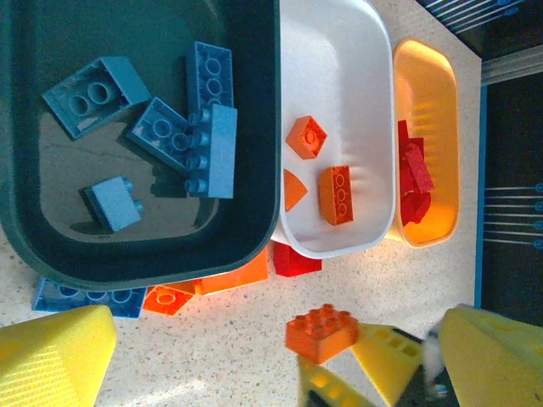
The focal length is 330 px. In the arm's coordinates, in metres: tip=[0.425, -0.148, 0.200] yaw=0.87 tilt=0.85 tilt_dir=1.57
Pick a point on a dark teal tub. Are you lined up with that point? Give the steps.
Dark teal tub: at (128, 264)
Where the gripper would land, going straight down: (123, 264)
Offset right in the image ≈ 0.006 m
Offset up in the image ≈ -0.001 m
Image right, in the arm's axes = (cos(yaw), sin(yaw)) = (cos(0.87), sin(0.87)) = (0.645, 0.764)
Image up, in the arm's axes = (-sin(yaw), cos(yaw)) = (-0.764, 0.645)
Move = offset right × image right + offset up × image up = 0.006 × (0.645, 0.764) + (-0.001) × (-0.764, 0.645) = (0.005, 0.004) m
Target = tip + move = (0.425, -0.148) + (0.005, 0.004) = (0.430, -0.144) m
Distance to move = √(0.005² + 0.004²) = 0.006 m
Lined up (within 0.02 m)? 0.006 < 0.02, so yes
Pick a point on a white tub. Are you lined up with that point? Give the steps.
White tub: at (339, 51)
Where the gripper would land, going straight down: (123, 264)
Offset right in the image ≈ 0.234 m
Offset up in the image ≈ 0.217 m
Image right, in the arm's axes = (cos(yaw), sin(yaw)) = (cos(0.87), sin(0.87)) = (0.645, 0.764)
Image up, in the arm's axes = (-sin(yaw), cos(yaw)) = (-0.764, 0.645)
Move = offset right × image right + offset up × image up = 0.234 × (0.645, 0.764) + 0.217 × (-0.764, 0.645) = (-0.015, 0.319) m
Target = tip + move = (0.425, -0.148) + (-0.015, 0.319) = (0.410, 0.171) m
Distance to move = √((-0.015)² + 0.319²) = 0.319 m
Lined up (within 0.02 m)? 0.319 ≥ 0.02, so no
